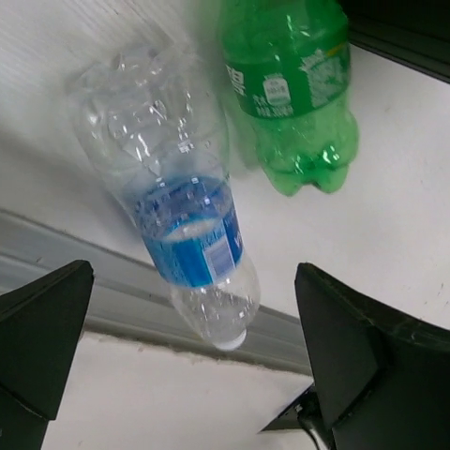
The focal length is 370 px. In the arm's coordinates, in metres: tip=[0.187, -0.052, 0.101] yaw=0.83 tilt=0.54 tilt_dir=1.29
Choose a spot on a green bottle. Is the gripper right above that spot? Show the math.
Green bottle: at (285, 47)
Where the gripper would land: (121, 172)
Gap right in the picture ≈ 0.065 m
Gap up in the picture ≈ 0.071 m
Picture right, in the arm's axes = (cos(yaw), sin(yaw)) = (cos(0.83), sin(0.83)) = (0.675, 0.738)
Picture up, in the arm's axes = (-sin(yaw), cos(yaw)) = (-0.738, 0.675)
Move = gap right · picture right + gap up · picture up = 0.065 · (0.675, 0.738) + 0.071 · (-0.738, 0.675) = (-0.009, 0.096) m
Target = tip + move = (0.187, -0.052) + (-0.009, 0.096) = (0.178, 0.044) m
Length of the move = √((-0.009)² + 0.096²) = 0.096 m
Lined up (within 0.02 m)? 0.096 ≥ 0.02, so no
